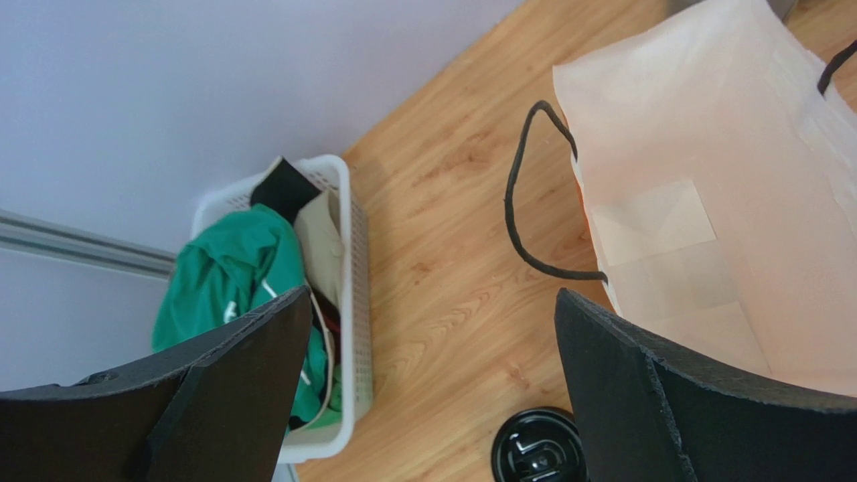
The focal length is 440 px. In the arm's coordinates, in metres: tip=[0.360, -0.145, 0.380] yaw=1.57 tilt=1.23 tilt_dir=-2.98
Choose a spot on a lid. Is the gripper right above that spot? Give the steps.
Lid: at (538, 449)
Spot straight below the gripper: (576, 362)
Offset right in the picture ~ -0.030 m
Offset up in the picture ~ -0.079 m
Picture right, in the arm's axes = (cos(yaw), sin(yaw)) = (cos(1.57), sin(1.57)) = (0.001, 1.000)
Picture up, in the arm's axes = (-sin(yaw), cos(yaw)) = (-1.000, 0.001)
Move = offset right * picture right + offset up * picture up = -0.030 * (0.001, 1.000) + (-0.079) * (-1.000, 0.001) = (0.079, -0.030) m
Target = tip + move = (0.360, -0.145) + (0.079, -0.030) = (0.439, -0.175) m
Distance to move = sqrt(0.079**2 + (-0.030)**2) = 0.085 m
Lined up (within 0.02 m)? 0.085 >= 0.02, so no
